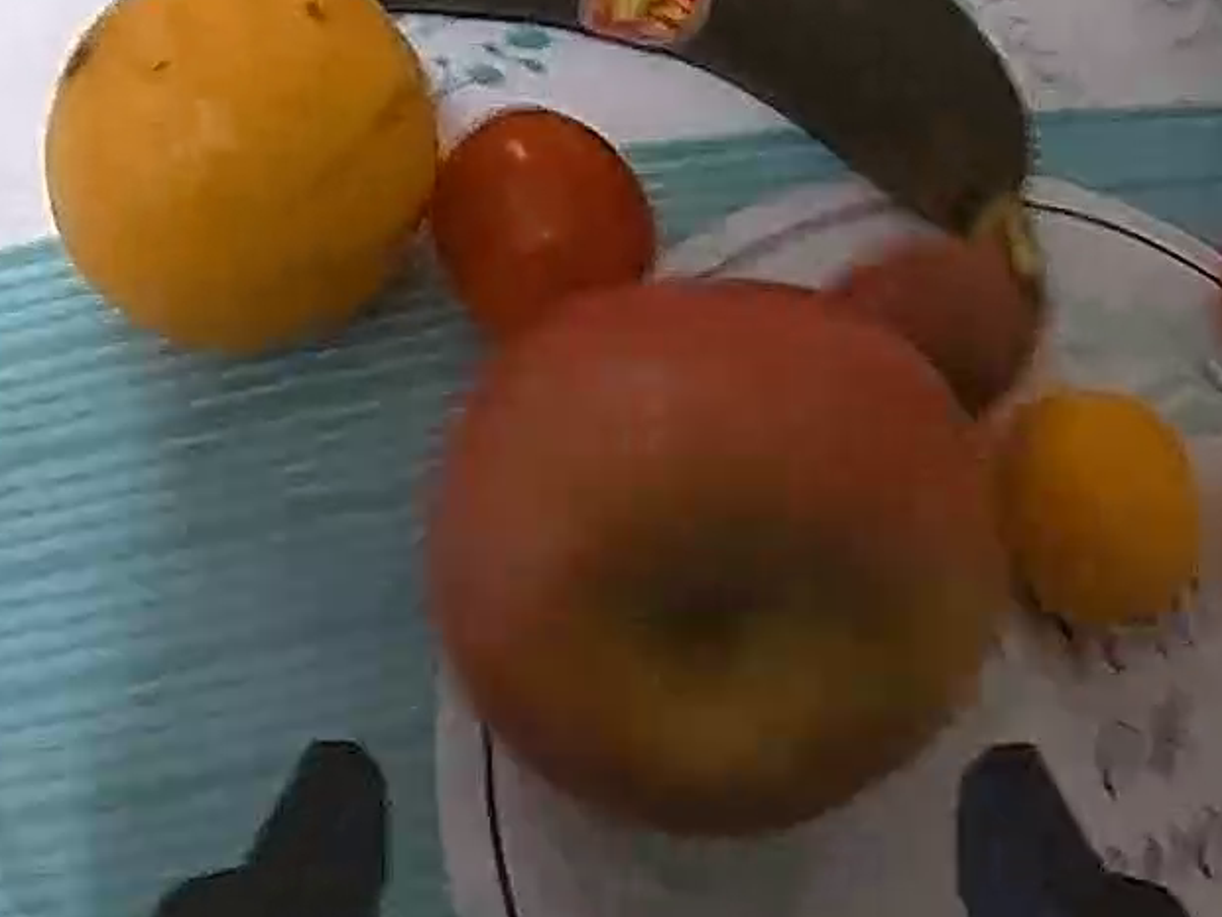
**Do you think the apple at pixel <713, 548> is too wide for the gripper fingers if they open to 10 cm? True or false?**
False.

**In the wrist camera's frame, what's the left/right, up/down and forward/back translation from the apple at pixel <713, 548> to the tomato at pixel <538, 201>?**
2.1 cm left; 4.4 cm up; 4.3 cm forward.

